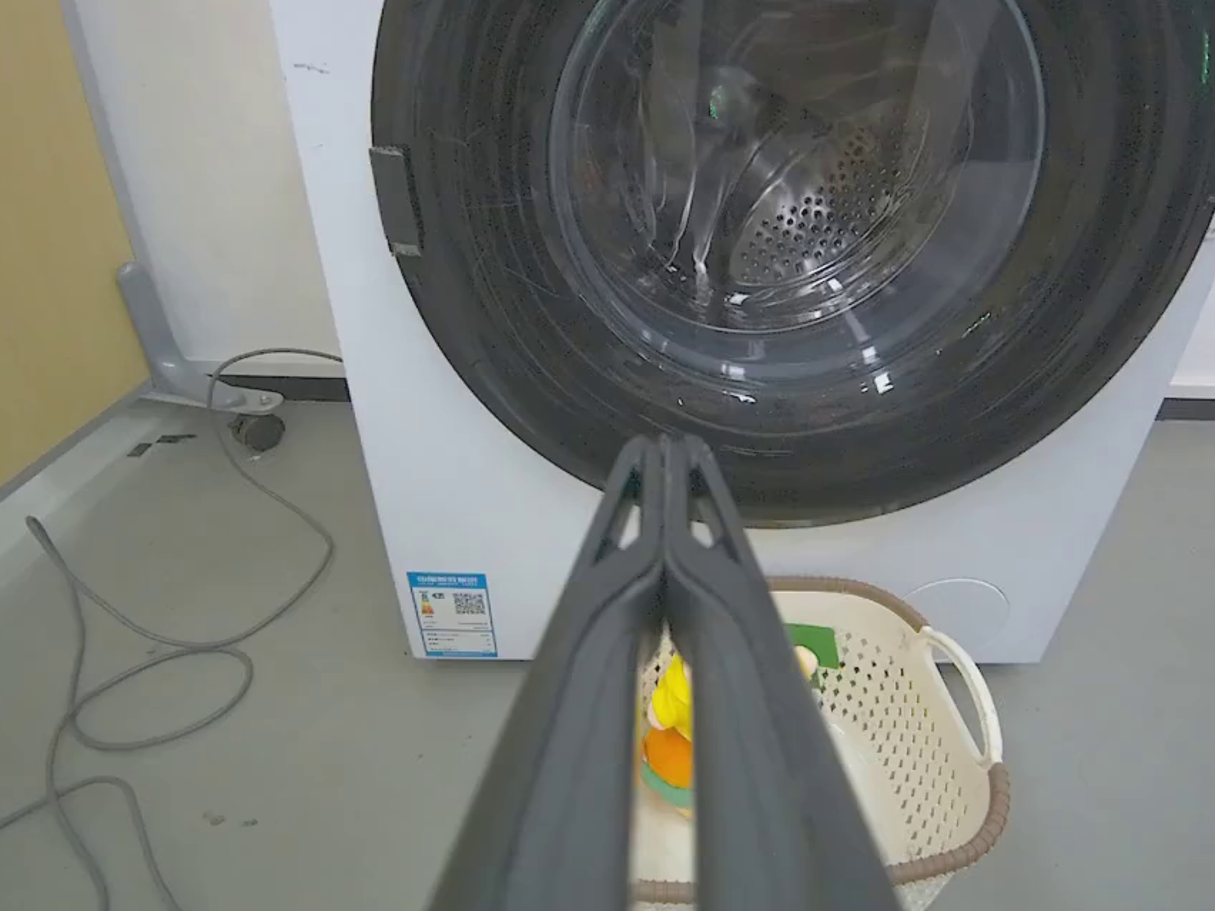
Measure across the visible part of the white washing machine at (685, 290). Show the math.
Physical size ≈ 60.7 cm
Opposite edges: (331, 290), (1207, 290)
Size in the image = 1207 − 331 = 876 px
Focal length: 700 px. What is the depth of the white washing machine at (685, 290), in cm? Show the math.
Distance = focal length × physical size ÷ size in the image = 700 × 60.7 ÷ 876 = 48.5 cm
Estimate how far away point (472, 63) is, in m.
0.384
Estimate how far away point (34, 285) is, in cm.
82.4
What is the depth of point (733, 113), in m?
0.457
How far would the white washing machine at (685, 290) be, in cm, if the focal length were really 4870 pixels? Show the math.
Distance = focal length × physical size ÷ size in the image = 4870 × 60.7 ÷ 876 = 337.5 cm
